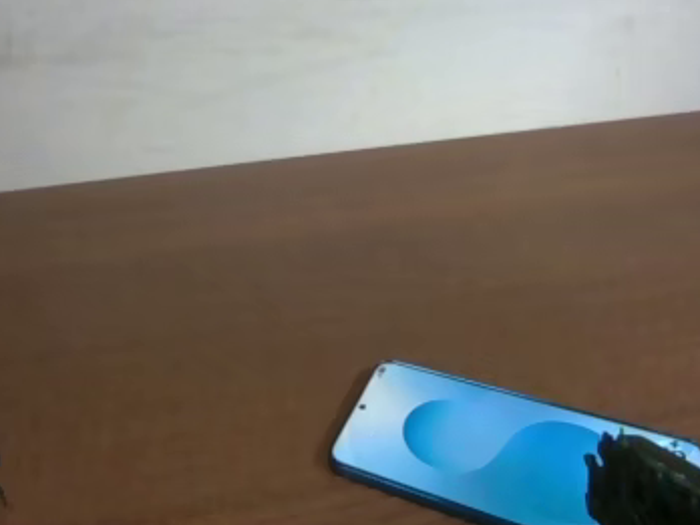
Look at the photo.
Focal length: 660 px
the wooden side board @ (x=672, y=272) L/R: right
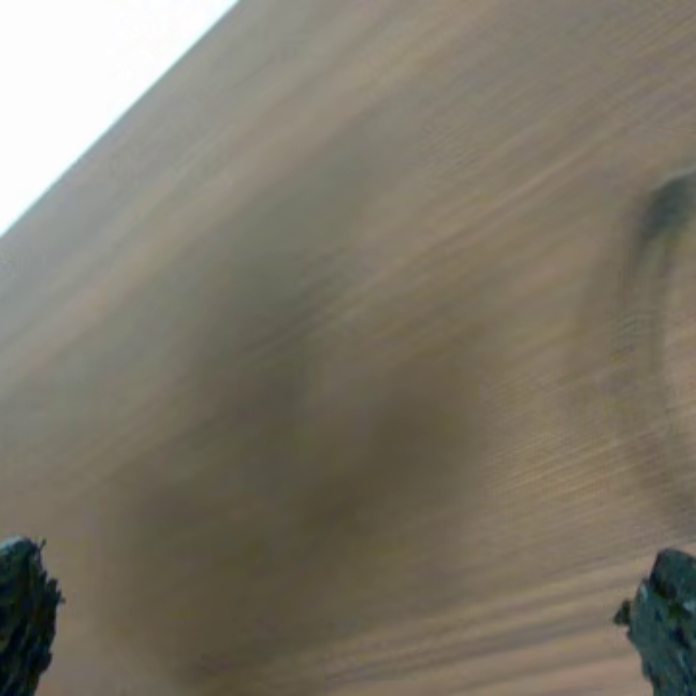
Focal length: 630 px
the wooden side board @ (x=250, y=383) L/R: left
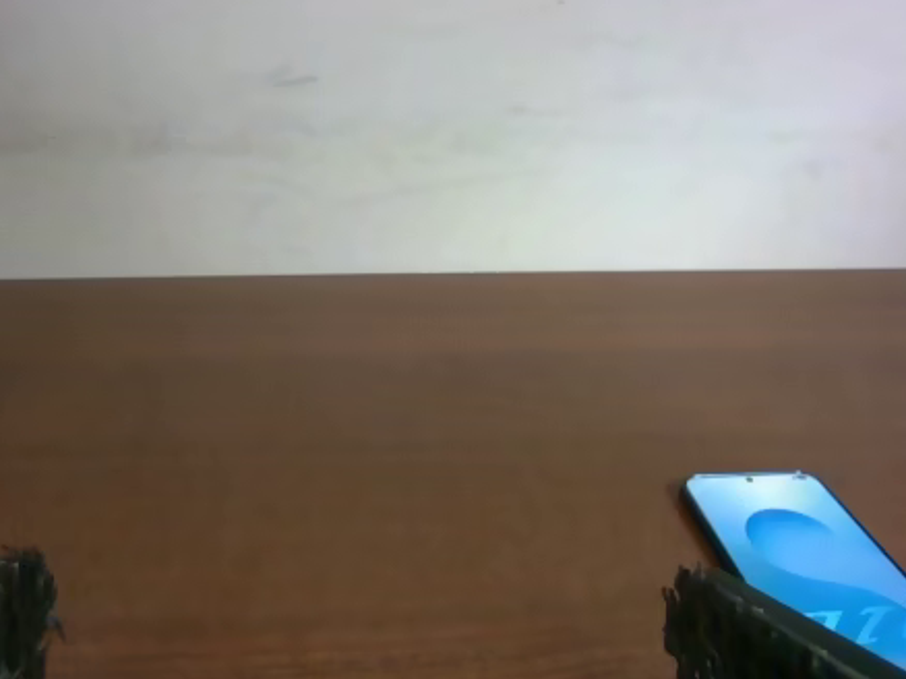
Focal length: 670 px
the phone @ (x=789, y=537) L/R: right
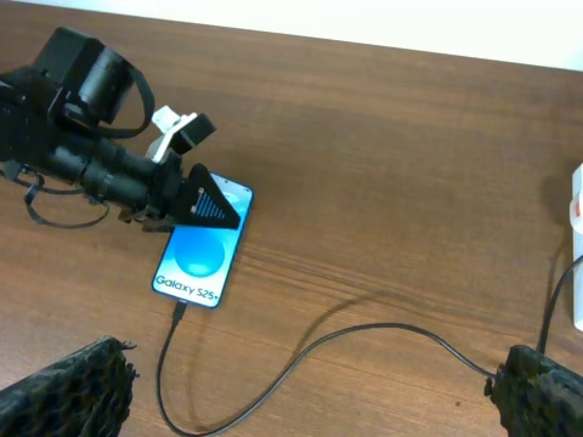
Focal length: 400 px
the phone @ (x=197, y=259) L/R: left
